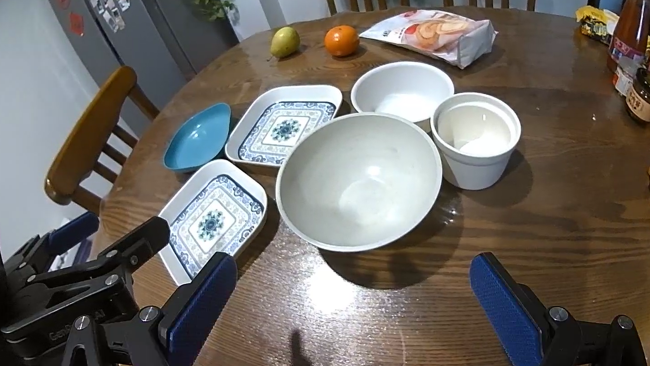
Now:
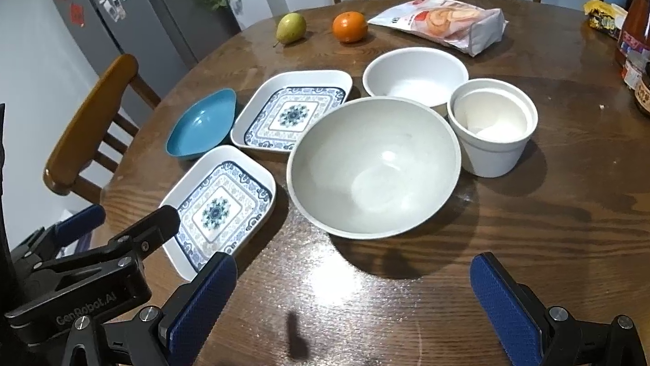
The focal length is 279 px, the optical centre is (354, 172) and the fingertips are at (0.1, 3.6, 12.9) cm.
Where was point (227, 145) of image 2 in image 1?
[222, 159]
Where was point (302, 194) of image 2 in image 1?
[291, 208]
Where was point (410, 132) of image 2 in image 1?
[395, 146]
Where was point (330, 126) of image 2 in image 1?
[318, 142]
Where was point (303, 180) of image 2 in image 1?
[292, 194]
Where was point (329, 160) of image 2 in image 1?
[317, 174]
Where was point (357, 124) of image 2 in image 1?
[344, 140]
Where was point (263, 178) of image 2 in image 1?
[256, 192]
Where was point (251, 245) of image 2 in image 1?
[244, 256]
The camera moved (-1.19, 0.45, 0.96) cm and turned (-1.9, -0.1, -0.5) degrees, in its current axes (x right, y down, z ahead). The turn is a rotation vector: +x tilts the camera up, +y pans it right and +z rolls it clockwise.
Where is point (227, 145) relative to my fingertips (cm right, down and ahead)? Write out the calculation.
In image 1: (222, 159)
Lens distortion: small
Without the rotation = (222, 159) rotated by (1.9, 0.1, 0.5) degrees = (222, 149)
Shift in x = 222 - 227 = -5 px, too small to triangulate
Depth ≈ 32.5 cm
Right of the camera ≈ -15.9 cm
Down from the camera ≈ -3.4 cm
From the fingertips = (right, down, depth) - fingertips = (-15.9, -3.4, 32.5) - (0.1, 3.6, 12.9) = (-16.0, -7.0, 19.6) cm
If I closed now, would that point be between the fingertips? no
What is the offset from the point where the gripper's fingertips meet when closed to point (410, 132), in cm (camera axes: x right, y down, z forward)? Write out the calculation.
In image 1: (395, 146)
Lens distortion: small
Without the rotation = (395, 146) rotated by (1.9, 0.1, 0.5) degrees = (396, 137)
Shift in x = 396 - 410 = -14 px
Pixels from centre = 396 - 354 = 42 px
Depth = (focal length × move right - pixels from centre × move ahead) / shift = (279 × (-1.19) - 42 × 0.96) / (-14) = (-332.01 - 40.32) / (-14) = -372.33 / (-14) = 26.6 cm
Right of the camera ≈ 5.5 cm
Down from the camera ≈ -3.9 cm
From the fingertips = (right, down, depth) - fingertips = (5.5, -3.9, 26.6) - (0.1, 3.6, 12.9) = (5.4, -7.5, 13.7) cm
If I closed now, would that point be between the fingertips? no
